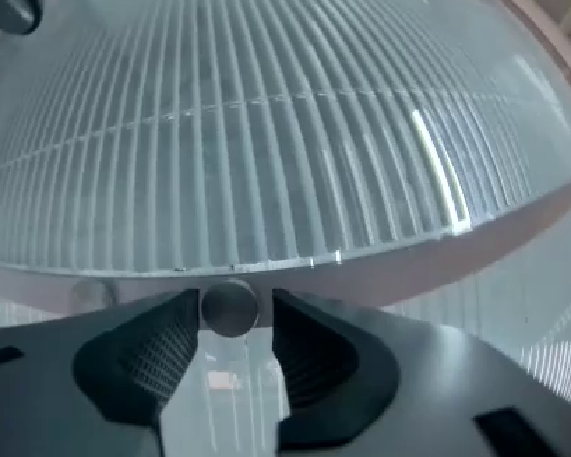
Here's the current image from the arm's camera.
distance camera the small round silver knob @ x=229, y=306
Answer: 0.112 m.
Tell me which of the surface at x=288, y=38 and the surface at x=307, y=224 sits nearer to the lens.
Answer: The surface at x=307, y=224.
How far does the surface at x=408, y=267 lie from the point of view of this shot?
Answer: 0.144 m.
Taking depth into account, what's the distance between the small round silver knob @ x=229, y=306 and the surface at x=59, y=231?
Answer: 0.207 m.
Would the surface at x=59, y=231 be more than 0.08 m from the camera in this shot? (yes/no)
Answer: Yes.
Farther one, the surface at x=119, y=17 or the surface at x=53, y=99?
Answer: The surface at x=119, y=17.
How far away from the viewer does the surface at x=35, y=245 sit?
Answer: 0.136 m.
